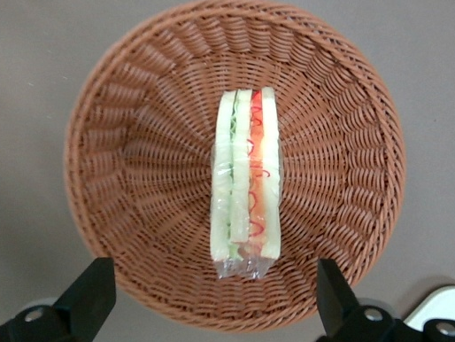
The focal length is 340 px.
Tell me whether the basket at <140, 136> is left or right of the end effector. left
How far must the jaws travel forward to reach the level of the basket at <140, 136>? 17.8 centimeters
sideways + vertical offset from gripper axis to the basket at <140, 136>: 8.7 centimeters left / 4.1 centimeters up
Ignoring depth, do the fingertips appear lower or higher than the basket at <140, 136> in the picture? lower
